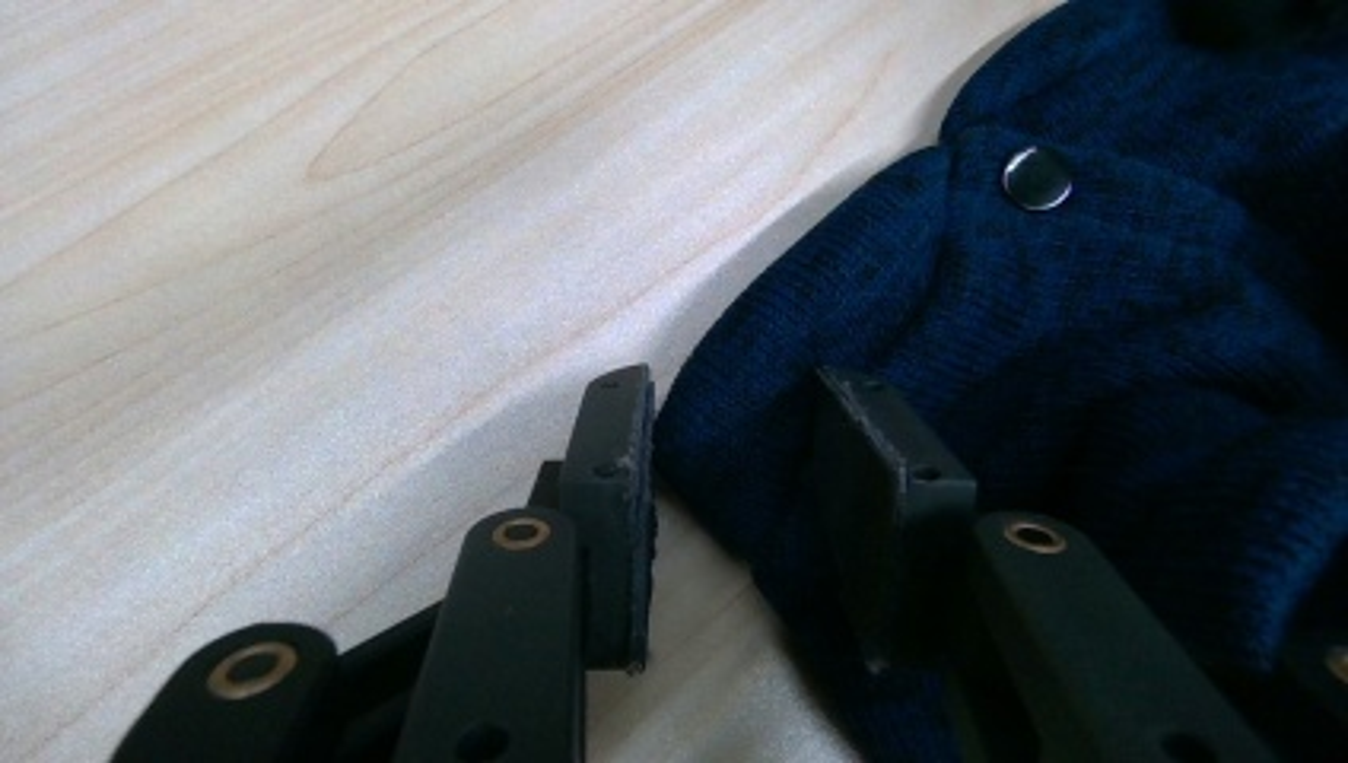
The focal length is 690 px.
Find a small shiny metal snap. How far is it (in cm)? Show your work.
Location: (1038, 176)
Edges: (1003, 179), (1069, 179)
Size in the image = 1069 - 1003 = 66 px
Real size ≈ 1.0 cm
Depth = focal length · real size / size in the image = 690 · 1.0 / 66 = 10.5 cm
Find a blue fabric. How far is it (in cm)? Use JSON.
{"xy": [1107, 335], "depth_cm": 9.8}
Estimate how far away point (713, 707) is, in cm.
10.4
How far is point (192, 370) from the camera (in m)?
0.11
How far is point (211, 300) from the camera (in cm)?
11.2
